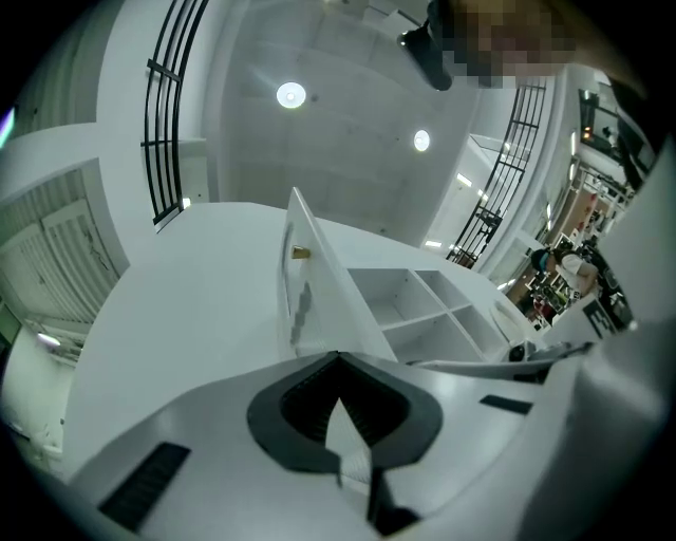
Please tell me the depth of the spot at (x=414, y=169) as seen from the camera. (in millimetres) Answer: The depth is 4151 millimetres.
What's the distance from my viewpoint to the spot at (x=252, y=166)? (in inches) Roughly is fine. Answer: Approximately 131 inches.
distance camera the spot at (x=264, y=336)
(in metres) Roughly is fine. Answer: 0.61 metres, roughly.
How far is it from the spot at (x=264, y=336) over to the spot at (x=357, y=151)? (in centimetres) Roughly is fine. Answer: 486 centimetres
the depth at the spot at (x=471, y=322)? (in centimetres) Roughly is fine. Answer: Somewhere near 73 centimetres.
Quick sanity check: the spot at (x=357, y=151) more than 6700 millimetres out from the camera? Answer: No
